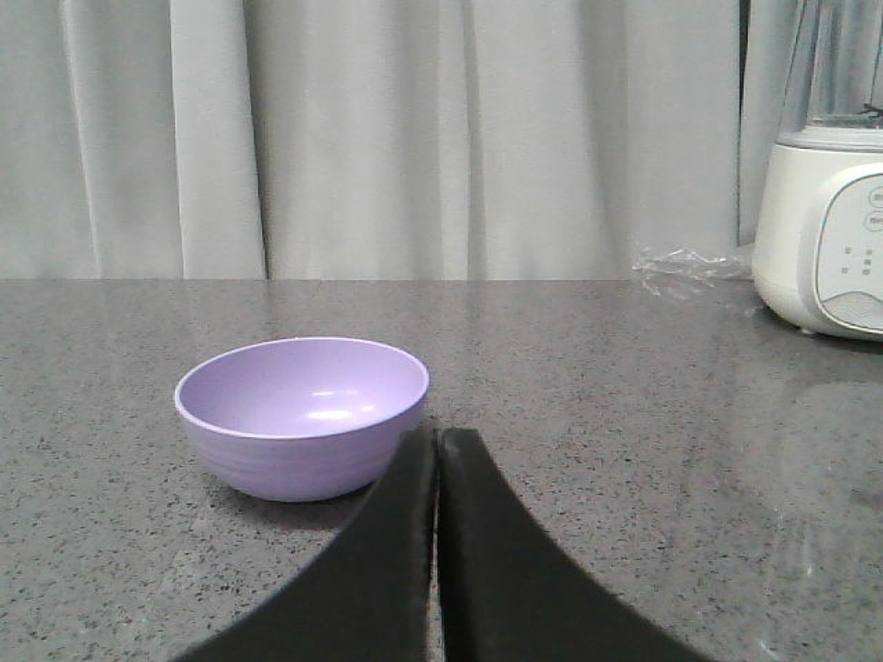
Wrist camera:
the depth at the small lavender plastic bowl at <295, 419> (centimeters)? 41 centimeters.
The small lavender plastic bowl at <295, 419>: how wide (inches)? 4 inches.
